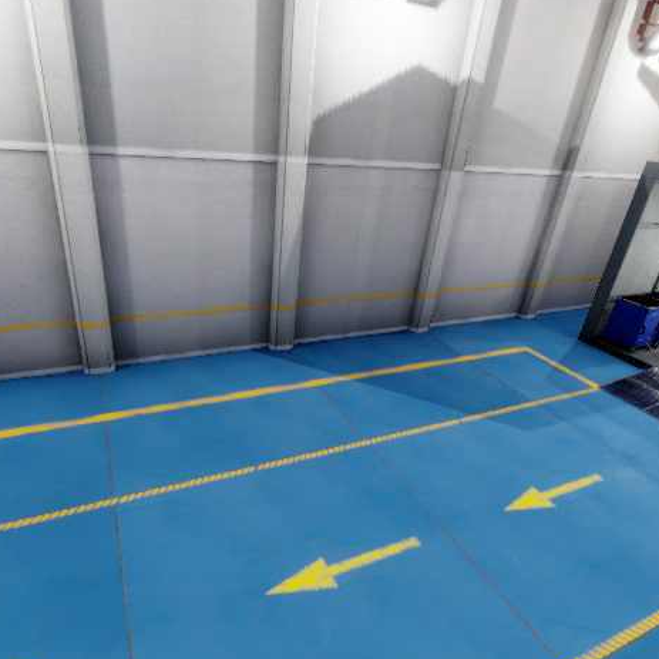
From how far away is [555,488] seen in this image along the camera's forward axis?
7.11 metres

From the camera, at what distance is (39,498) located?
573 cm

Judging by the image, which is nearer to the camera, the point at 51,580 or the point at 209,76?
the point at 51,580

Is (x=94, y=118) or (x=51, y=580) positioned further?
(x=94, y=118)

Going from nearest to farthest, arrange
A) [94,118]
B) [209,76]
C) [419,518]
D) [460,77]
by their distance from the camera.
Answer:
[419,518] → [94,118] → [209,76] → [460,77]

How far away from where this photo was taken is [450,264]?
477 inches

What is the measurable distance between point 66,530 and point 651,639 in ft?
22.5

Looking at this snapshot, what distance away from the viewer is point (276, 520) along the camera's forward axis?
5887mm

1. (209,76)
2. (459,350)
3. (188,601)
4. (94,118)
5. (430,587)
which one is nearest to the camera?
(188,601)

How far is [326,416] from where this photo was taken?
27.0 ft

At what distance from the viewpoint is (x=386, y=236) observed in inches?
428

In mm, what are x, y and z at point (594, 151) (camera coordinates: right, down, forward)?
(6990, -4673, 12847)

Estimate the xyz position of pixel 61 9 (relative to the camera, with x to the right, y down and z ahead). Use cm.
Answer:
(-380, -450, 651)

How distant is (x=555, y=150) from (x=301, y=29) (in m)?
7.47

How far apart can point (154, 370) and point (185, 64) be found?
5516 millimetres

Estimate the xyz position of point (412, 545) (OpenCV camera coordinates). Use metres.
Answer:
(1.05, 2.80, 5.77)

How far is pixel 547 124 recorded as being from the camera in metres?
11.7

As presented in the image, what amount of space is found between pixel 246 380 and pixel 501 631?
19.5 feet

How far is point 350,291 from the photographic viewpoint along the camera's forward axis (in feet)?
36.1

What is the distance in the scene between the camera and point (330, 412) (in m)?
8.38

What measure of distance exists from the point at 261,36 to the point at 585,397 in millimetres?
9427

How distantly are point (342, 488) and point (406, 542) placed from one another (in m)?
1.19

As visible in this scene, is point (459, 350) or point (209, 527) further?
point (459, 350)
